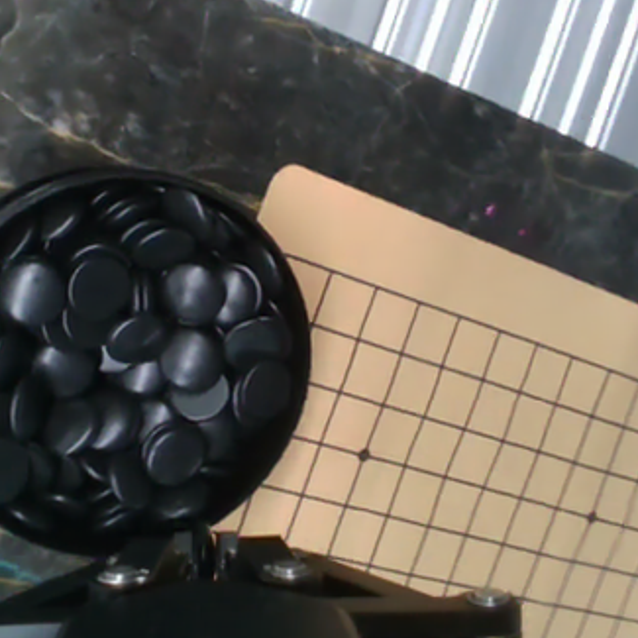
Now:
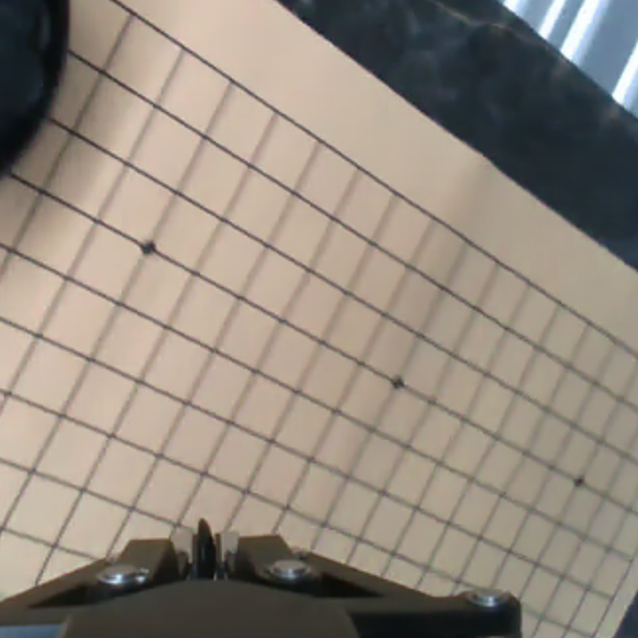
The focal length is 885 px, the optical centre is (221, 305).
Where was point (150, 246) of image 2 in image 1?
[365, 453]
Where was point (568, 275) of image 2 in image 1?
out of view
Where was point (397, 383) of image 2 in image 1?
[591, 517]
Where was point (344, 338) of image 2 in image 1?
[540, 490]
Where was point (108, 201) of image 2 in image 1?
[327, 425]
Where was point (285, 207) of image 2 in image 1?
[476, 393]
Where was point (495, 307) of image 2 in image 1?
out of view
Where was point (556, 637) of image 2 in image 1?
out of view
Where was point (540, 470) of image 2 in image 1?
out of view
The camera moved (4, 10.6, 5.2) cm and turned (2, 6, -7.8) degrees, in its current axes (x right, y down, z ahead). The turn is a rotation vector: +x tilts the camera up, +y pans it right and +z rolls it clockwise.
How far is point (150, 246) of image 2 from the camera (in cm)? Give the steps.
Same point in image 1: (365, 453)
Lens distortion: small
Without the rotation = (365, 453) rotated by (-2, -6, 7.8) degrees = (249, 495)
Parallax in y = 495 - 246 = 249 px
Pixels from centre = 495 - 305 = 190 px
Depth = (focal length · move down - pixels from centre · move ahead) / parallax = (885 · 10.6 - 190 · 5.2) / 249 = (9381 - 988) / 249 = 8393 / 249 = 33.7 cm
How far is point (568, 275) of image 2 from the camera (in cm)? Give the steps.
Same point in image 1: out of view, so can't triangulate
Depth by eye ≈ 43.0 cm
